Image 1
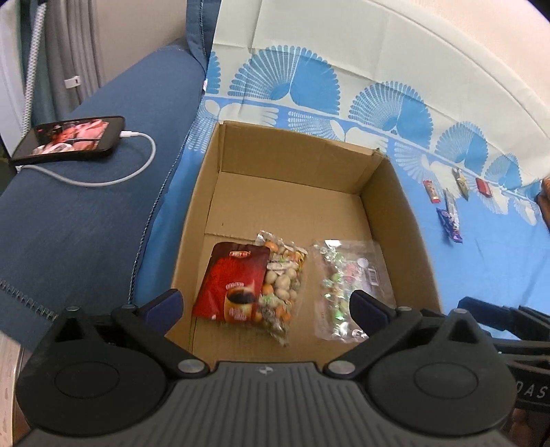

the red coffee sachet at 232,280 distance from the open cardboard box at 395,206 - 25.1 cm.
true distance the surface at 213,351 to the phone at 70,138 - 29.7 cm.
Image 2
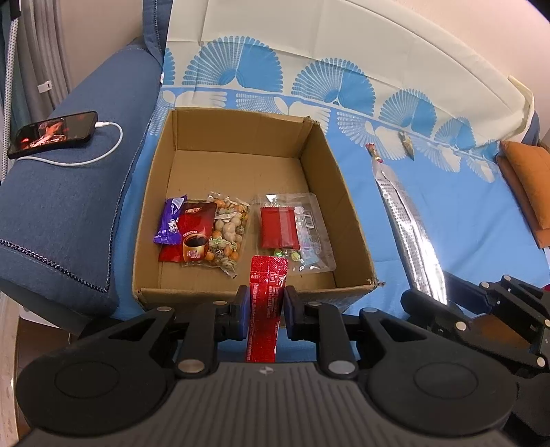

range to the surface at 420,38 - 51.9 cm.
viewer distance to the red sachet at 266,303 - 14.9 cm.
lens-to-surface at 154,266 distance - 30.8 cm.
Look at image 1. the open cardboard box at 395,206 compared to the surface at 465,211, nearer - The open cardboard box at 395,206.
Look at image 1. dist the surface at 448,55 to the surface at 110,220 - 81.7 cm.
